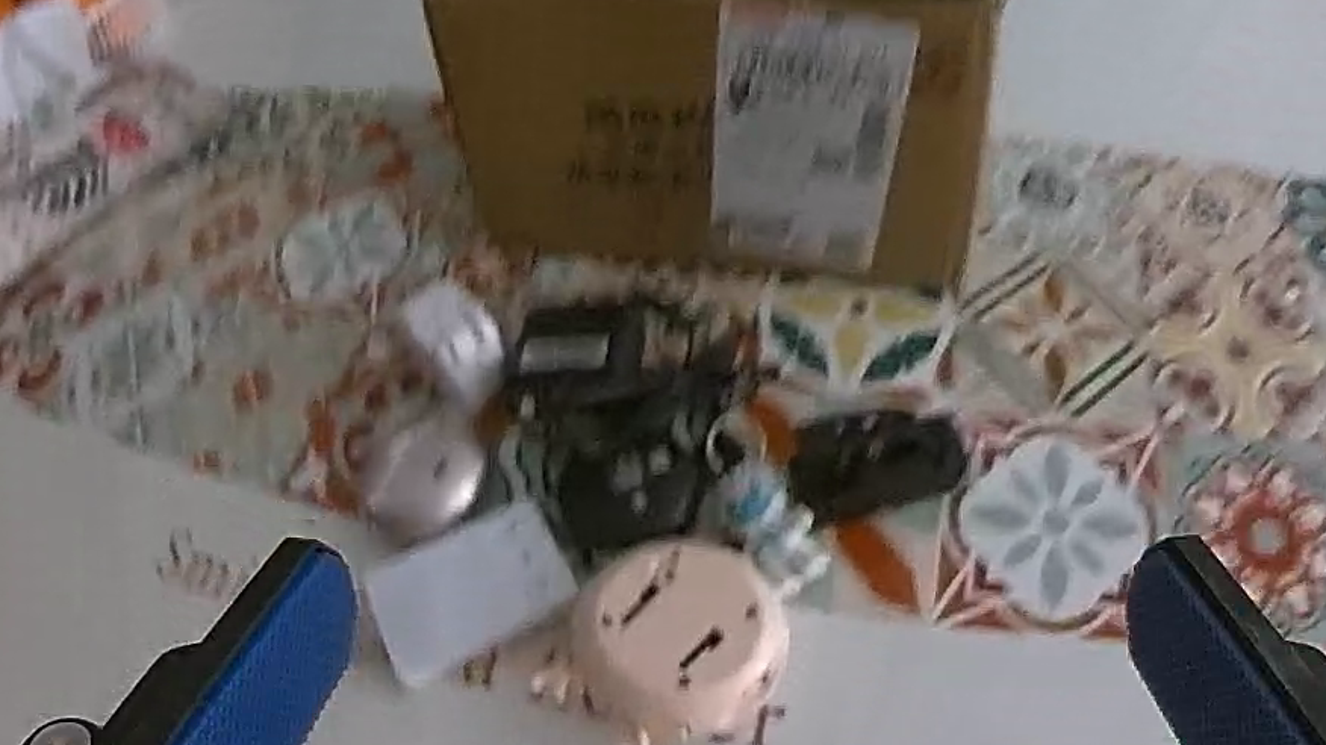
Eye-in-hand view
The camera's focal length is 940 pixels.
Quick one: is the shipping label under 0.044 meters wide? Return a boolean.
false
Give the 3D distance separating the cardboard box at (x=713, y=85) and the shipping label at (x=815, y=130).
0.05 meters
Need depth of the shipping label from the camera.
0.38 meters
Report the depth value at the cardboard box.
0.37 meters
